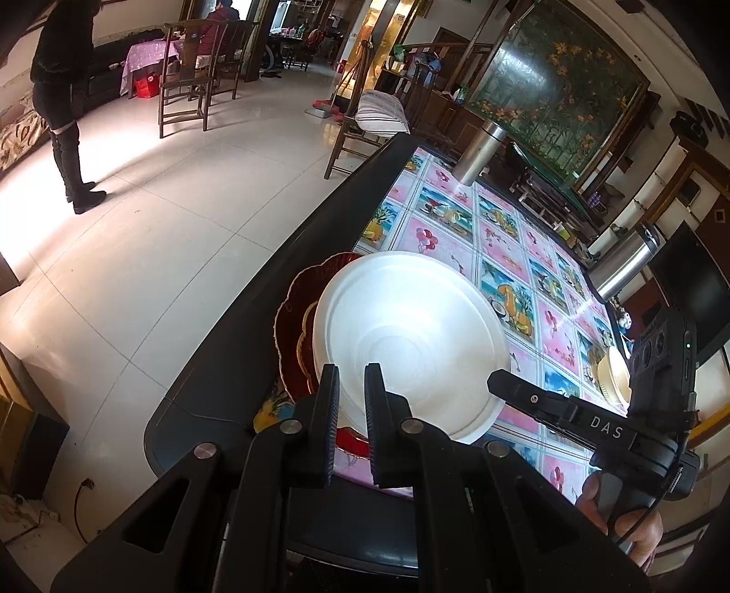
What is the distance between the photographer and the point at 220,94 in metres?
2.394

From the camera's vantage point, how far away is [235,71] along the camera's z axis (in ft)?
7.413

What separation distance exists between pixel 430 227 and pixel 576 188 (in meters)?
3.795

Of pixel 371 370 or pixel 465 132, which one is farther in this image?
pixel 465 132

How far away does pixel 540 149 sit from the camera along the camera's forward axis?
2.496 m

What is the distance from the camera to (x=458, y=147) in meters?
2.791

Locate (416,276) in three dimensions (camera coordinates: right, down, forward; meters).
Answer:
(0.053, -0.018, 0.220)

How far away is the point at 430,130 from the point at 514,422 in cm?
248.9

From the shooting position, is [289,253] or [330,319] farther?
[289,253]

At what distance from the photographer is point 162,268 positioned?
105.0 centimetres

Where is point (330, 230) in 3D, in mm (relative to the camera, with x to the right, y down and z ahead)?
(-26, -89, 356)

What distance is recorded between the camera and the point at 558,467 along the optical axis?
0.251 meters

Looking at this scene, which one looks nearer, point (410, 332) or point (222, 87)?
point (410, 332)

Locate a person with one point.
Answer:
[64,91]

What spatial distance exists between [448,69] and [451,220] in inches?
125.98

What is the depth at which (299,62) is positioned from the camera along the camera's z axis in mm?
4003

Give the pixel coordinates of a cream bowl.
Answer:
(611, 374)

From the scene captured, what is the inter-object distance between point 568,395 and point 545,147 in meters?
3.546

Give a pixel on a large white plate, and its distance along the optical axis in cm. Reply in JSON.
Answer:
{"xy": [410, 337], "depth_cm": 22.4}

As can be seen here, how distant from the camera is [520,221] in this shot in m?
0.648
